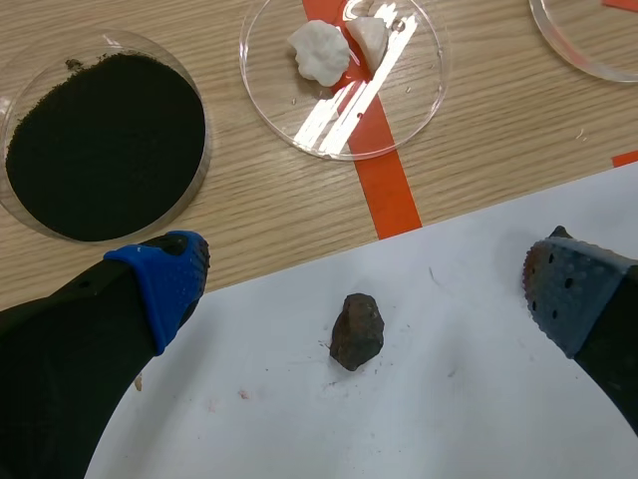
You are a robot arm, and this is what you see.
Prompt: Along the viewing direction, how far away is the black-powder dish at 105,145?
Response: About 16.2 centimeters.

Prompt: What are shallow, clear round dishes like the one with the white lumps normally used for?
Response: They are normally used to hold small samples or grow cultures in a lab.

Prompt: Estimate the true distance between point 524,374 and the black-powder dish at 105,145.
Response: About 20.2 centimeters.

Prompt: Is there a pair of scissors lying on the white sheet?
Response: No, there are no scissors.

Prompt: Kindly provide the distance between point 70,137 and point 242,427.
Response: About 13.9 centimeters.

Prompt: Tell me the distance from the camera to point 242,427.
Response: About 15.7 centimeters.

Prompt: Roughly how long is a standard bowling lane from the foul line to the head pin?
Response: It is about 18 metres, or 60 feet, long.

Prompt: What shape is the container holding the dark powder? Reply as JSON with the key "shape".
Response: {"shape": "round"}

